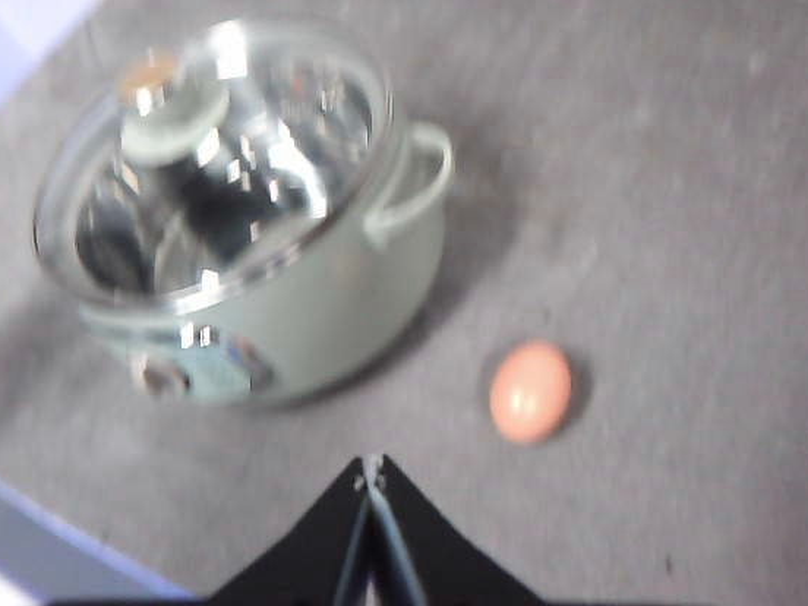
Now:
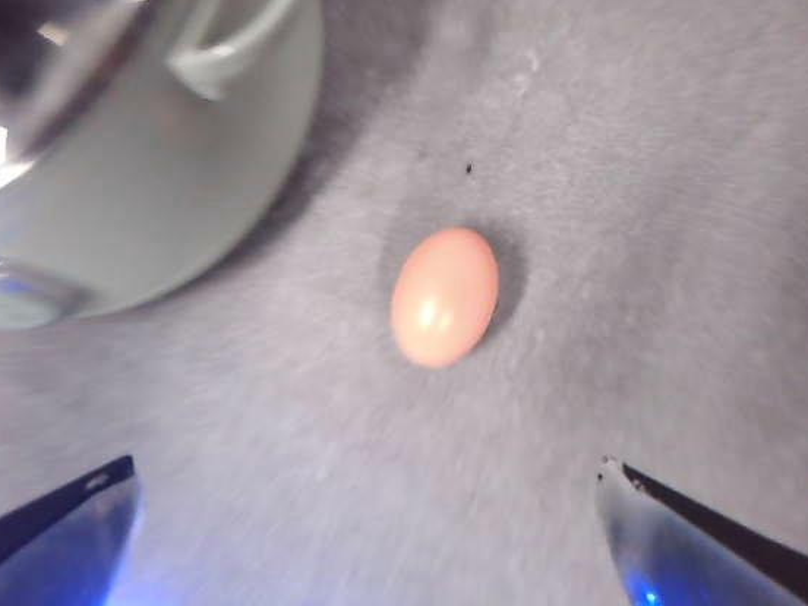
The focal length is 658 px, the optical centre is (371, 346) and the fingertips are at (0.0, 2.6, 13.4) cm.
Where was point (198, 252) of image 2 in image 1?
[350, 355]
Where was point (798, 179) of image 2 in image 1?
[798, 324]
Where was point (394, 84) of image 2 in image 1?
[492, 263]
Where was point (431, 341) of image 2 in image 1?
[520, 422]
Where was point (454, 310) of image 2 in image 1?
[539, 396]
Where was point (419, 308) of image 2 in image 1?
[512, 395]
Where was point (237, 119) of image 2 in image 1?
[391, 271]
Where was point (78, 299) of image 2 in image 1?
[265, 379]
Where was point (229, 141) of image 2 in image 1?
[384, 282]
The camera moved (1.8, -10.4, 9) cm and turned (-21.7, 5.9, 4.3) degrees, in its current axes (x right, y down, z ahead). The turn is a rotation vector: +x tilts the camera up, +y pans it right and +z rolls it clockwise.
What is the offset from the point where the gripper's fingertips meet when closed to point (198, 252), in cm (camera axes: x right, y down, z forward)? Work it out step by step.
Same point in image 1: (350, 355)
Lens distortion: small
Corrected for the turn = (350, 355) rotated by (21.7, -5.9, -4.3) degrees = (268, 98)
Disparity in y = 98 - 252 = -154 px
Pixels from centre = 98 - 346 = -248 px
Depth = (focal length * move down - pixels from centre * move ahead) / disparity = (658 * (-10.4) - (-248) * 9) / (-154) = (-6843.2 - (-2232)) / (-154) = -4611.2 / (-154) = 29.9 cm
Right of the camera = (x - centre x) * depth / focal length = (198 - 371) * 29.9 / 658 = -7.9 cm
Down from the camera = (y - centre y) * depth / focal length = (252 - 346) * 29.9 / 658 = -4.3 cm
From the fingertips = (right, down, depth) - fingertips = (-7.9, -4.3, 29.9) - (0.0, 2.6, 13.4) = (-7.9, -6.9, 16.5) cm
Would the fingertips close on that exact spot? no
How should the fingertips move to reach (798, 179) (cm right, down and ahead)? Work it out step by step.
Same point in image 1: (798, 324)
Lens distortion: small
Corrected for the turn = (798, 324) rotated by (21.7, -5.9, -4.3) degrees = (730, 36)
Disparity in y = 36 - 179 = -143 px
Pixels from centre = 36 - 346 = -310 px
Depth = (focal length * move down - pixels from centre * move ahead) / disparity = (658 * (-10.4) - (-310) * 9) / (-143) = (-6843.2 - (-2790)) / (-143) = -4053.2 / (-143) = 28.3 cm
Right of the camera: about 18.2 cm
Down from the camera: about -7.1 cm
From the fingertips = (right, down, depth) - fingertips = (18.2, -7.1, 28.3) - (0.0, 2.6, 13.4) = (18.2, -9.7, 14.9) cm
Would the fingertips close on that exact spot? no
